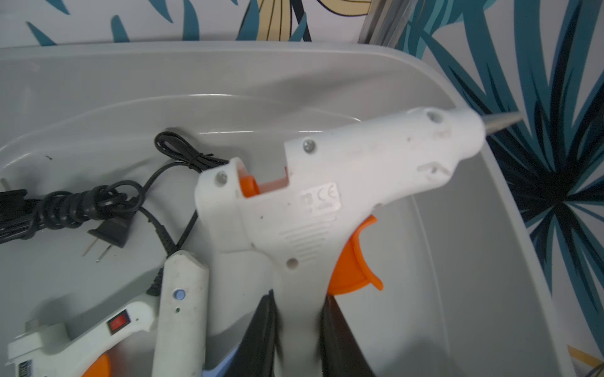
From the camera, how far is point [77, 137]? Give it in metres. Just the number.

0.207

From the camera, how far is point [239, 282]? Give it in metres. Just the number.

0.199

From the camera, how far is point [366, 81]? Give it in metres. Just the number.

0.189

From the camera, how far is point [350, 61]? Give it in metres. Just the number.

0.176

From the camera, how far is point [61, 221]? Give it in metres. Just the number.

0.184

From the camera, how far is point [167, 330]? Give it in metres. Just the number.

0.161

